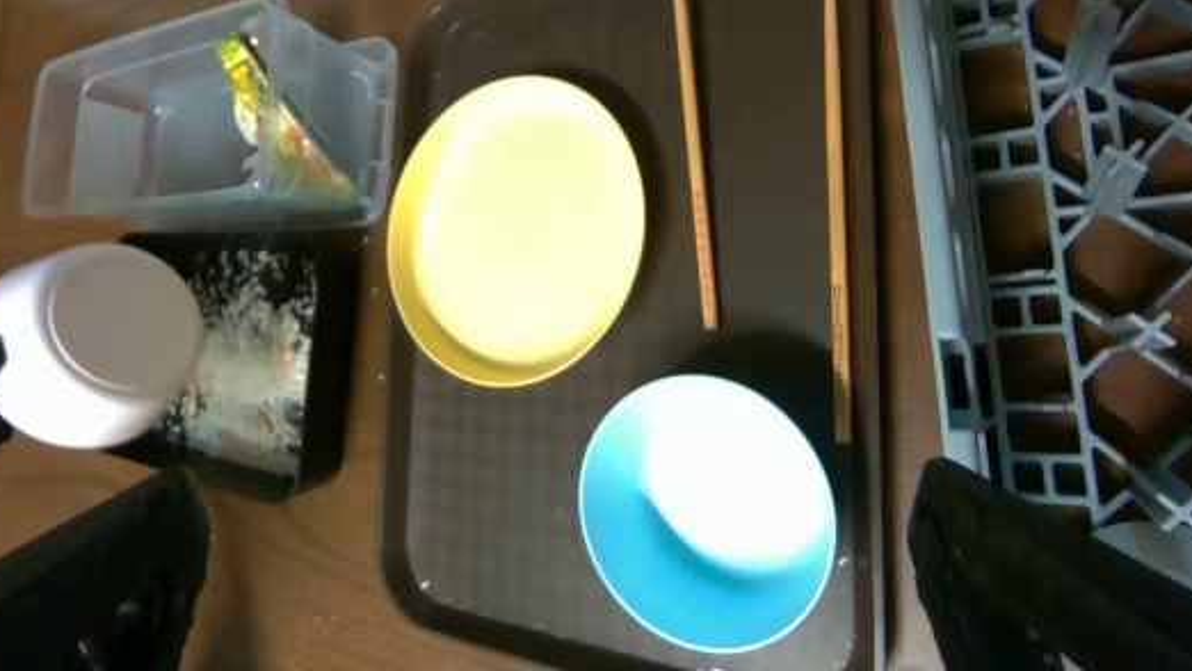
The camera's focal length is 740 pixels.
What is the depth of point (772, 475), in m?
0.354
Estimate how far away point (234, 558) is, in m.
0.566
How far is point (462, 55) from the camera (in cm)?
50.3
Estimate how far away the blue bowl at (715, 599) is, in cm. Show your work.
Real size ≈ 11.5 cm
Edge pixels: (581, 513), (832, 513)
Size in the image = 832 - 581 = 251 px
Distance = focal length × real size / size in the image = 740 × 11.5 / 251 = 33.9 cm
